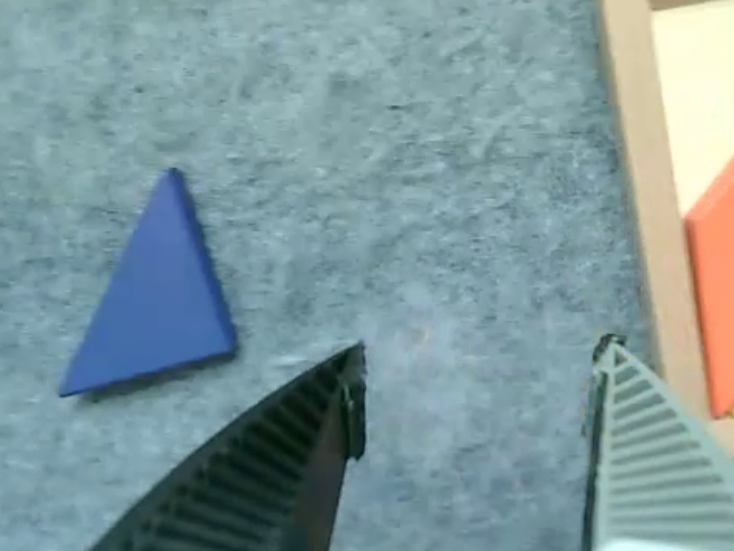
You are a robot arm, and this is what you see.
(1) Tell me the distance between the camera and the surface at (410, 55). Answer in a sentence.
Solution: The depth is 6.6 inches.
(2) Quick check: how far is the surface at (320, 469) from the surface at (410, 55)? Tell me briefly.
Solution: 4.0 inches or so.
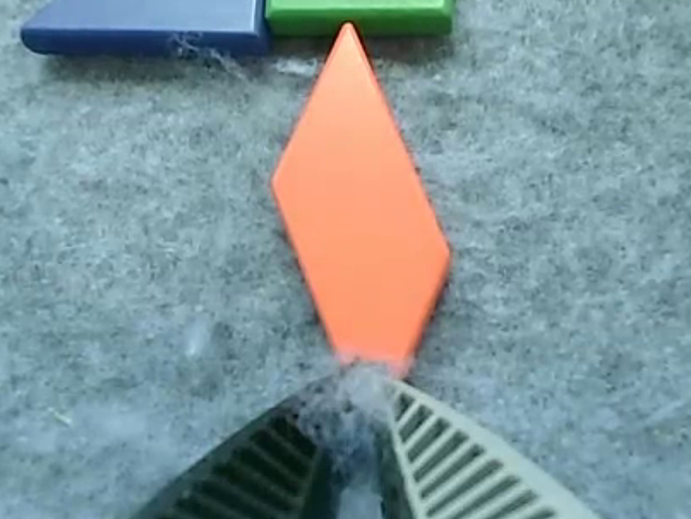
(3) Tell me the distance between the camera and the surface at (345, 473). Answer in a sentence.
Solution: The depth is 4.8 inches.
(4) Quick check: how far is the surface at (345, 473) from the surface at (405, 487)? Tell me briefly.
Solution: 0.9 inches or so.
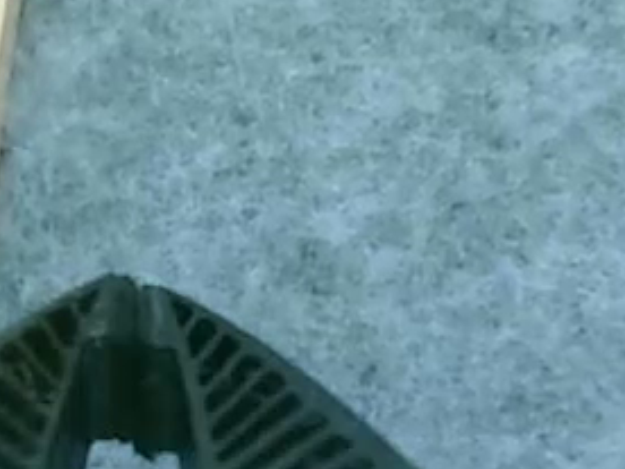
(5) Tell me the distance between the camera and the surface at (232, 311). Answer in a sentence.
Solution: The depth is 5.9 inches.
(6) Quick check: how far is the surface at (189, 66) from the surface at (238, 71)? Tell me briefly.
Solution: 0.3 inches or so.
